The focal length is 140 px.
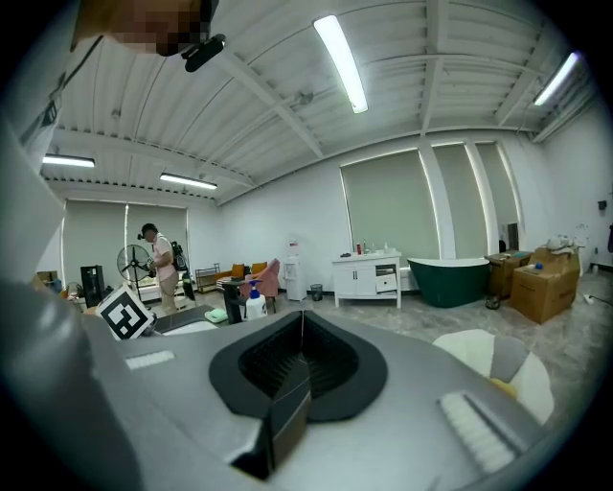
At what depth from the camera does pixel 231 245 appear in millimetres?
4115

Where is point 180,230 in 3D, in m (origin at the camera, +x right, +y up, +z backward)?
(-3.633, 0.334, -3.540)

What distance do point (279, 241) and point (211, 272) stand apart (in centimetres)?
256.9

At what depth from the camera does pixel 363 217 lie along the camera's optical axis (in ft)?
8.133

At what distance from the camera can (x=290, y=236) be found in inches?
111.17

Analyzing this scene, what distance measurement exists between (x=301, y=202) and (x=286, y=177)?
29.72 inches

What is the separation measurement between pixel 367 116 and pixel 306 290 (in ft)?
10.657

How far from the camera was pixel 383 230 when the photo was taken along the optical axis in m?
2.324

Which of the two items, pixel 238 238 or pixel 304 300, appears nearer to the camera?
pixel 304 300

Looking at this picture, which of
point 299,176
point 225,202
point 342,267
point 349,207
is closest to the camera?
point 342,267

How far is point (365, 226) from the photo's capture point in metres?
2.467

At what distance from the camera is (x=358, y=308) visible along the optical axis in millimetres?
1966

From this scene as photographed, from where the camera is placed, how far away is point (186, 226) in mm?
3669

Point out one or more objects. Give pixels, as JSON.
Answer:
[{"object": "person", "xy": [159, 263]}]

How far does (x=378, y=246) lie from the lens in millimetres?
2361

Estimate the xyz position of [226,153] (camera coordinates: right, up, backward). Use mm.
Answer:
(-1396, 1608, -2228)

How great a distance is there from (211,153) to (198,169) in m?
0.388

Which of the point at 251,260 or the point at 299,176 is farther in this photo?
the point at 251,260
